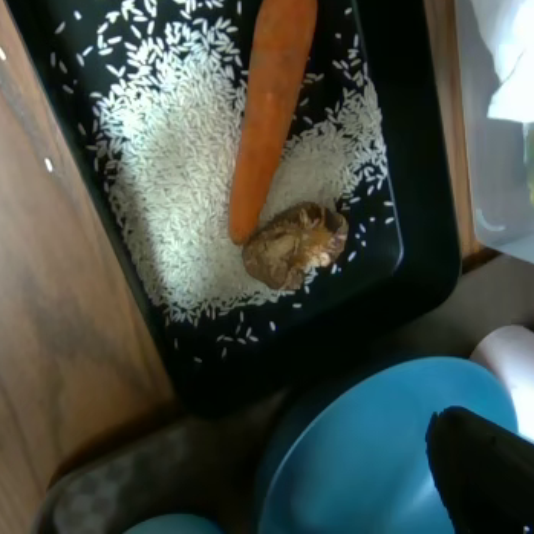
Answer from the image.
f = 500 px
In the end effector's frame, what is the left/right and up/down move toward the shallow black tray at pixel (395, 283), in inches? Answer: 5 inches right, 3 inches down
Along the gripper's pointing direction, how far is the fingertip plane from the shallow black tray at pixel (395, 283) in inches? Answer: approx. 9 inches
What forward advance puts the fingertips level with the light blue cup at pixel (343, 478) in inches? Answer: approx. 8 inches
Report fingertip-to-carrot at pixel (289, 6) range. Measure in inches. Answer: approx. 8 inches
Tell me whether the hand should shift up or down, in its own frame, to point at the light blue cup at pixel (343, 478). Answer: down
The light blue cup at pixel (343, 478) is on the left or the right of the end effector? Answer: right
